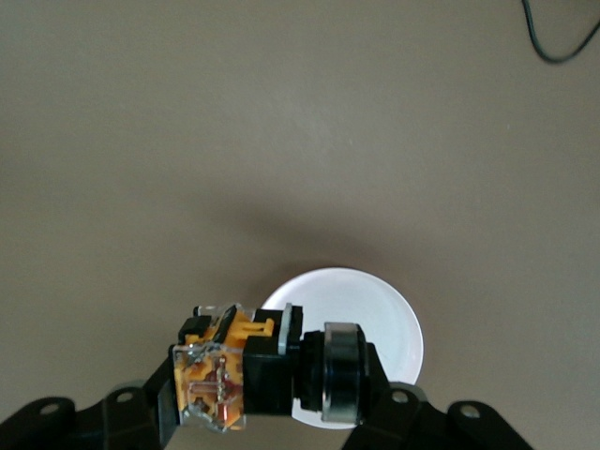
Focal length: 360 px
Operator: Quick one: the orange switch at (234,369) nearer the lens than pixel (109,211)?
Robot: yes
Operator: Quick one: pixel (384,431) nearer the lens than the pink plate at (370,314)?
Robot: yes
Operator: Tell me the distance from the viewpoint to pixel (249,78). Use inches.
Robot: 14.3
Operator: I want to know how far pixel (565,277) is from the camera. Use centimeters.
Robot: 38.4
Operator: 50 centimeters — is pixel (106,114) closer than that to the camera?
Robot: yes
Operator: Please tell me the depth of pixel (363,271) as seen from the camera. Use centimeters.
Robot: 39.1
